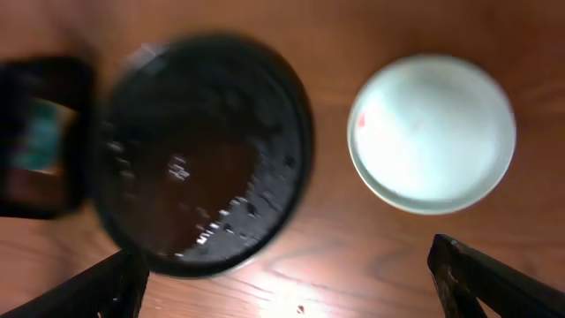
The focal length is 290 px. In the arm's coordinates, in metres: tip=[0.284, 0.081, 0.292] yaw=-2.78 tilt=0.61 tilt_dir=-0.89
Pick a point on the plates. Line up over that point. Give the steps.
Plates: pixel (432, 132)
Spot straight below the gripper: (329, 215)
Error right in the picture: about 0.131 m
Error up in the picture: about 0.103 m
Picture right, in the arm's axes = (cos(yaw), sin(yaw)) = (cos(-2.78), sin(-2.78)) = (-0.935, -0.354)
Picture up, in the arm's axes = (-sin(yaw), cos(yaw)) = (0.354, -0.935)
Move = error right * picture right + error up * picture up = 0.131 * (-0.935, -0.354) + 0.103 * (0.354, -0.935) = (-0.086, -0.143) m
New position = tip + move = (0.284, 0.081) + (-0.086, -0.143) = (0.198, -0.062) m
Length of the move = sqrt((-0.086)^2 + (-0.143)^2) = 0.167 m
Lined up before moving (within 0.02 m)? 0.167 >= 0.02, so no
